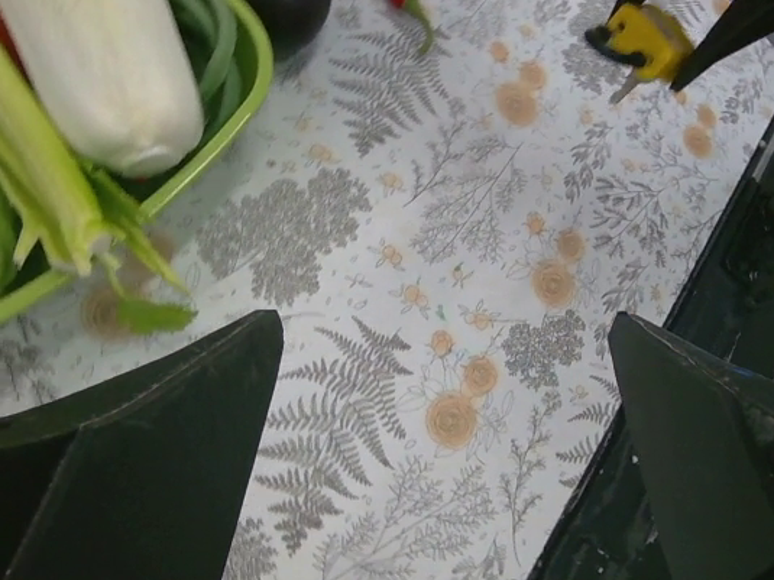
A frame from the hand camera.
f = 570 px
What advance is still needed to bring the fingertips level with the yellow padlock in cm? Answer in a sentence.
The axial distance from the jaws to the yellow padlock is 22.6 cm.

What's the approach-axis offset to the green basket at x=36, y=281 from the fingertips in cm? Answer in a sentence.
The green basket lies ahead of the gripper tips, along the gripper axis, by 8.4 cm.

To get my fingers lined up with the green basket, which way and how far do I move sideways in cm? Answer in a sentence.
The lateral move that lines the hand up with the green basket is 20.3 cm to the left.

